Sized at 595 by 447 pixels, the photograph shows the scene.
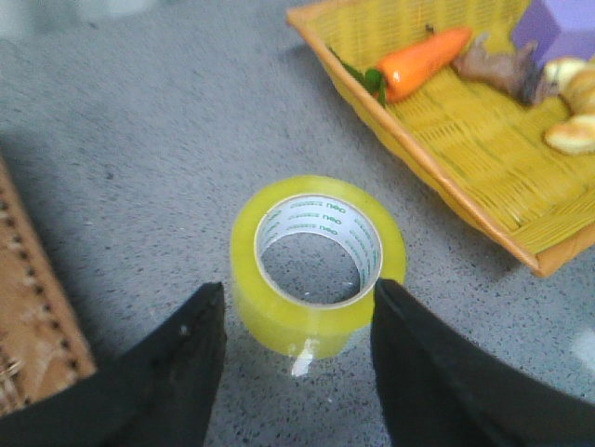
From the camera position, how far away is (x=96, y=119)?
0.383 meters

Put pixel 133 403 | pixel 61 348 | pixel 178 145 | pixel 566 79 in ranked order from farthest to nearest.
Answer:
pixel 566 79, pixel 178 145, pixel 61 348, pixel 133 403

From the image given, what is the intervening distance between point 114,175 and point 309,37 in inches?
7.57

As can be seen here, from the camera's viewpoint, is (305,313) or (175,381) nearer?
(175,381)

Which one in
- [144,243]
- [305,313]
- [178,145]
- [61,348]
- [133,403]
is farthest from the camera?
[178,145]

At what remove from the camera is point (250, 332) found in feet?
0.991

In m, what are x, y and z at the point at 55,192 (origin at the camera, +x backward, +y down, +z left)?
(-0.338, -0.009, 0.177)

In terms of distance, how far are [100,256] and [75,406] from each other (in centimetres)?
27.7

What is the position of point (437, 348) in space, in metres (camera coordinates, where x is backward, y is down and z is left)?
(-0.079, 0.025, -0.024)

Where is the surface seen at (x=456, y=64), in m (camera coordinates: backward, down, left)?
(-0.451, -0.137, -0.155)

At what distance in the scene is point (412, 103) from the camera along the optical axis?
433mm

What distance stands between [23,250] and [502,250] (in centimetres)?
32.8

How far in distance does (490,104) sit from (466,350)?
0.418m

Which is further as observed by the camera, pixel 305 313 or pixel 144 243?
pixel 144 243

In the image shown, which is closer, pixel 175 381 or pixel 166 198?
pixel 175 381

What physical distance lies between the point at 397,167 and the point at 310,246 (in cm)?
11.1

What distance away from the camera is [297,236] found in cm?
34.9

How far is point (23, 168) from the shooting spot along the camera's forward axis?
34.6cm

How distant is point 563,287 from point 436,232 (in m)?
0.103

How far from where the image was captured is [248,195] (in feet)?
1.186

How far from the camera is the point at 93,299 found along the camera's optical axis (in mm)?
298

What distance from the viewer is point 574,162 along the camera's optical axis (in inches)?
16.36

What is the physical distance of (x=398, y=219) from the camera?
1.203 feet
